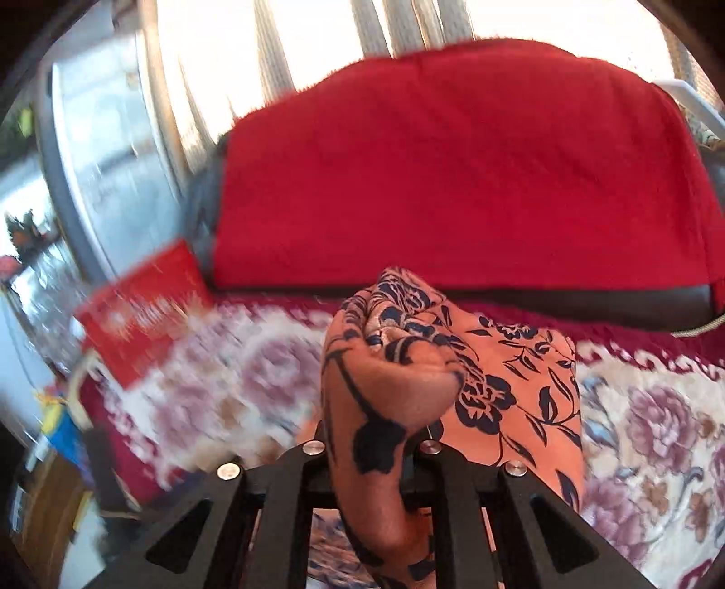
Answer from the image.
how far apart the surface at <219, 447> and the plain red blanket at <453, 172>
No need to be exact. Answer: 52 cm
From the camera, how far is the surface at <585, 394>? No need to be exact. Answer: 22 cm
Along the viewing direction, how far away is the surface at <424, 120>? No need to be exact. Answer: 39 cm
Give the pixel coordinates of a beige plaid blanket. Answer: not in this picture
